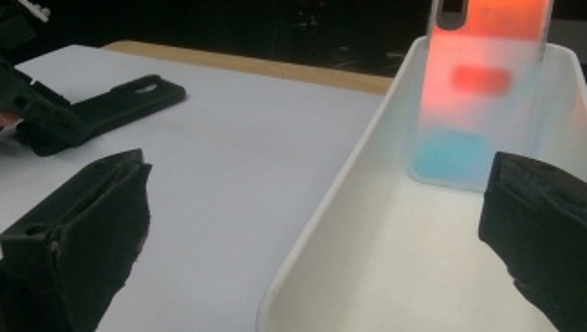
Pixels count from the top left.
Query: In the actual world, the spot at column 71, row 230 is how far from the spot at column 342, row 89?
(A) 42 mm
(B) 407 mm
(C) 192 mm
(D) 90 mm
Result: (B) 407 mm
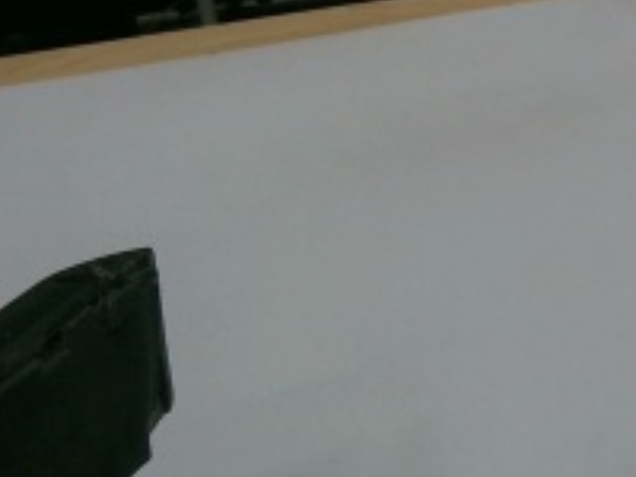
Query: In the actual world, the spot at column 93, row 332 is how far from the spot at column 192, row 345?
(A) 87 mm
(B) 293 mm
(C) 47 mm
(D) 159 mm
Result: (D) 159 mm
